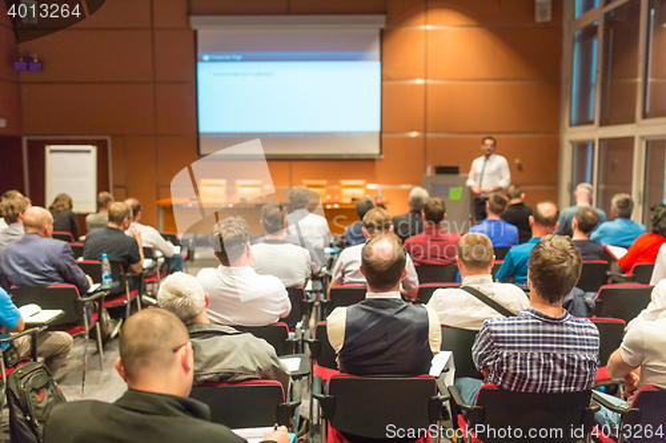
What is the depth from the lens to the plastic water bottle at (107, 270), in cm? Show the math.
Opposite edges: (106, 252), (107, 288)
Actual size across the view ≈ 28.6 cm
Apparent size = √((107 - 106)² + (288 - 252)²) = 36 px
Focal length ≈ 490 px
Depth = focal length · actual size / apparent size = 490 · 28.6 / 36 = 389.3 cm
